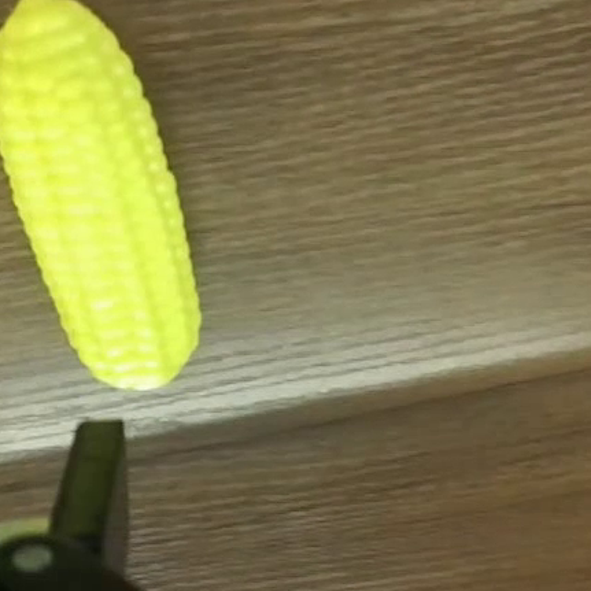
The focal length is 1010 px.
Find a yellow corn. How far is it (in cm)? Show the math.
Position in the image: (77, 136)
Edge pixels: (20, 214), (167, 165)
Span in pixels = √((167 - 20)² + (214 - 165)²) = 155 px
Real span ≈ 3.3 cm
Distance from the camera = focal length · real span / span in pixels = 1010 · 3.3 / 155 = 21.5 cm
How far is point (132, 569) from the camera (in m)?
0.303
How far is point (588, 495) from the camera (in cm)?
29.9
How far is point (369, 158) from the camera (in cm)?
23.8
